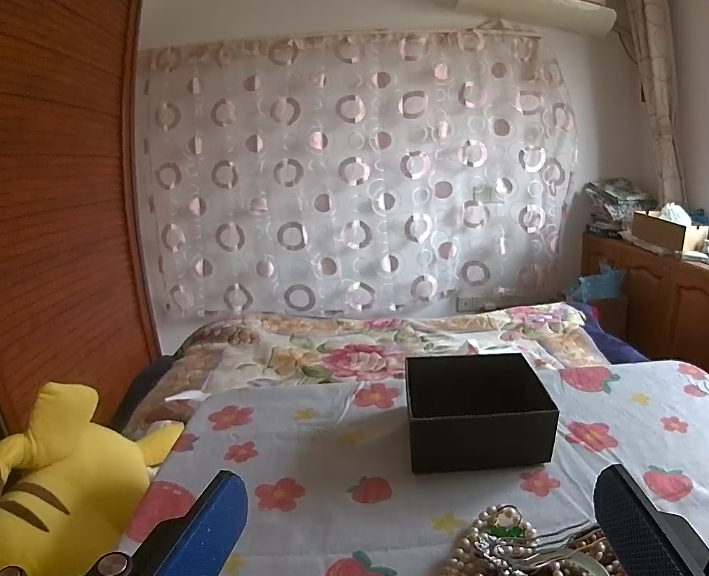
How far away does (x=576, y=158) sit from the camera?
2.073m

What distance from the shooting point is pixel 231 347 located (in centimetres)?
128.3

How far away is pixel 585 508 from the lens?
0.268m

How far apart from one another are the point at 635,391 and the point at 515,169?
187.8cm

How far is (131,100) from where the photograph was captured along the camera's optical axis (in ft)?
3.674

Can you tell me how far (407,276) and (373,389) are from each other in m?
1.752

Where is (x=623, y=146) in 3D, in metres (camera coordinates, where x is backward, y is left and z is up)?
(-2.063, -1.500, 0.883)

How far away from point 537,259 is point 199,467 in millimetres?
2167

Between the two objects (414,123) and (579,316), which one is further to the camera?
(414,123)

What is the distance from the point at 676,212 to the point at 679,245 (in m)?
0.165

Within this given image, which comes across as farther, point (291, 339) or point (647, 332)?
point (647, 332)

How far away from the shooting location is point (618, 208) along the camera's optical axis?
6.332 feet

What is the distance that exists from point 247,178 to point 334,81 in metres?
0.638

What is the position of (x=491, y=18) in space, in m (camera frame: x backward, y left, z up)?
(-1.908, -0.654, 1.478)

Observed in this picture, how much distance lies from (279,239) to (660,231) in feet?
5.957

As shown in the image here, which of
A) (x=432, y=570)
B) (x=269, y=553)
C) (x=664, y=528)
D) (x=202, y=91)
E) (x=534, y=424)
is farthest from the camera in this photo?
(x=202, y=91)

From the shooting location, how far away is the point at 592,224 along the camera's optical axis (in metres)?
2.145

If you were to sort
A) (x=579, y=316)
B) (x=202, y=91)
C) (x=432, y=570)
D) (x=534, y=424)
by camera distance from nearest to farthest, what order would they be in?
1. (x=432, y=570)
2. (x=534, y=424)
3. (x=579, y=316)
4. (x=202, y=91)

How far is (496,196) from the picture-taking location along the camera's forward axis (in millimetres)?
2119

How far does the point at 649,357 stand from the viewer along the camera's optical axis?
5.290 ft

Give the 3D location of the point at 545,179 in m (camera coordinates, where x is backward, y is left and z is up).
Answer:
(-2.093, -0.986, 0.604)

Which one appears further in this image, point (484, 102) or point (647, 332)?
point (484, 102)

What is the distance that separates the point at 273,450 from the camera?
39.3 centimetres
